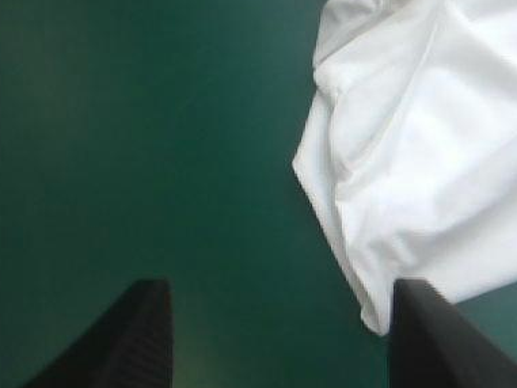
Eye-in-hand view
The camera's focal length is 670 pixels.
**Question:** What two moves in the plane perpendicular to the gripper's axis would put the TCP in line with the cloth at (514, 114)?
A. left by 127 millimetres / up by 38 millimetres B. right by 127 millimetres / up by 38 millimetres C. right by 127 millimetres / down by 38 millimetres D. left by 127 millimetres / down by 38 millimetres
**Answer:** C

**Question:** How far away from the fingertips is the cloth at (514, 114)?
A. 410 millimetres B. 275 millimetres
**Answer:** B

